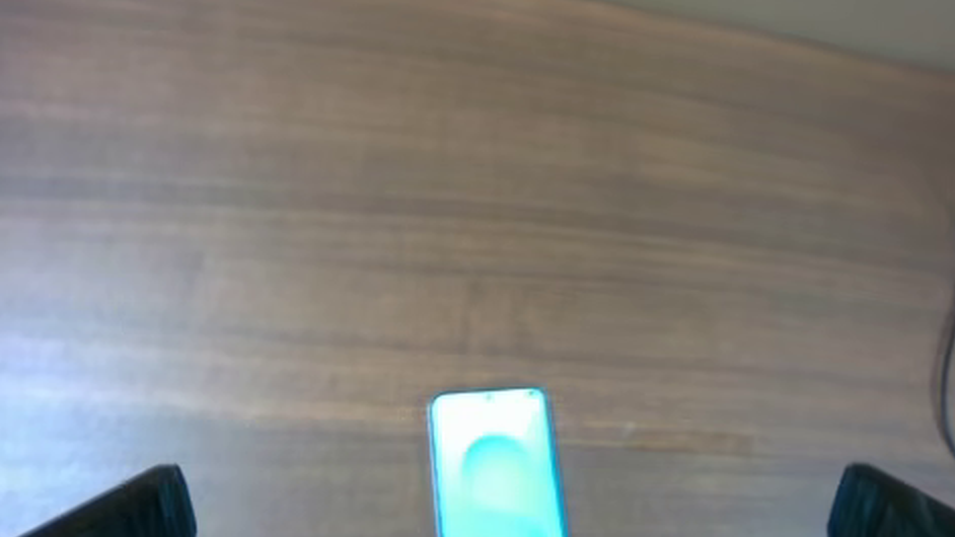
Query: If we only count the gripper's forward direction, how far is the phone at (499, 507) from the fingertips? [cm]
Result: 19.9cm
